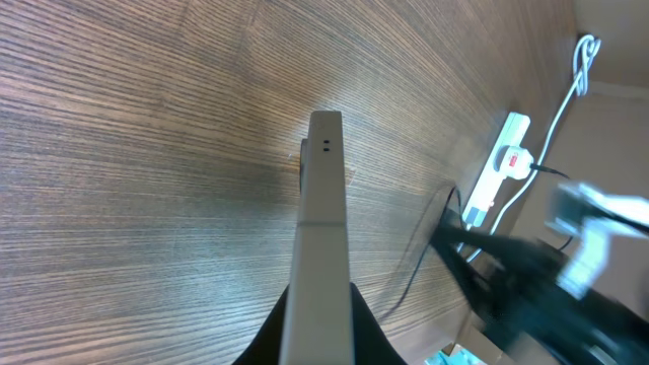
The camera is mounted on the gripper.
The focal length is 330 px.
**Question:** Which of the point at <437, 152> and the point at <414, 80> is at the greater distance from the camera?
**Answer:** point at <437, 152>

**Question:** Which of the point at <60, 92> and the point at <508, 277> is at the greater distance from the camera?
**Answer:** point at <508, 277>

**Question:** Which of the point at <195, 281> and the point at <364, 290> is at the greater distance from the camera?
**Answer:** point at <364, 290>

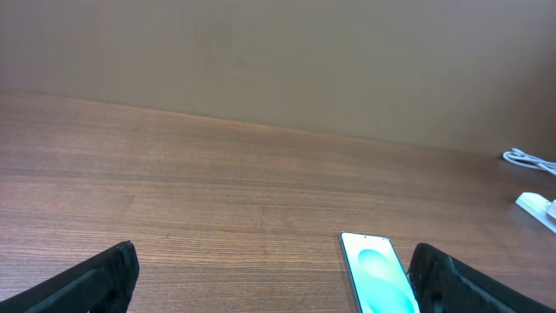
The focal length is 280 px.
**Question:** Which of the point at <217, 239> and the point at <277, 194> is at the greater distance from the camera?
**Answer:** point at <277, 194>

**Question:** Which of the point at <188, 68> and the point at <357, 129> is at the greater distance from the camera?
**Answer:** point at <357, 129>

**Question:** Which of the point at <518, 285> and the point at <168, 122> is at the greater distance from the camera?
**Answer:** point at <168, 122>

